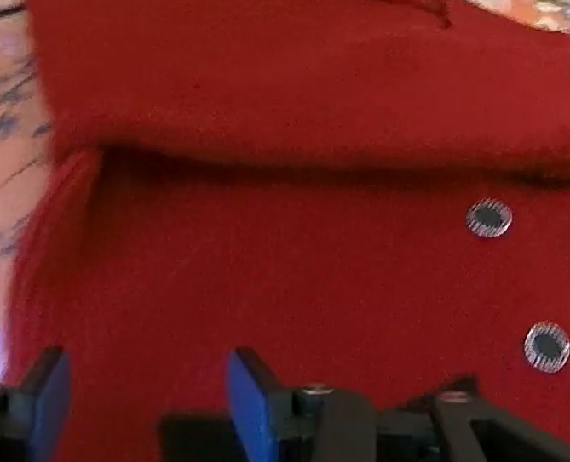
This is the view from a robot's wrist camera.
Which has the larger distance to the camera, pixel (205, 108) or pixel (277, 46)?
(A) pixel (277, 46) (B) pixel (205, 108)
=> (A)
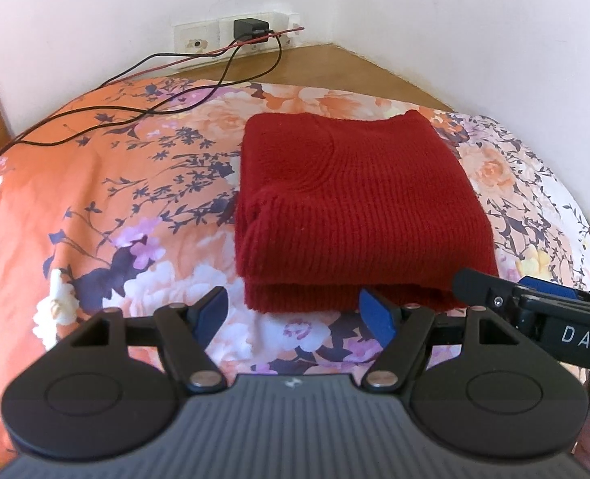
Which has the larger distance to the camera, pixel (188, 368) or pixel (347, 299)?
(A) pixel (188, 368) (B) pixel (347, 299)
=> (B)
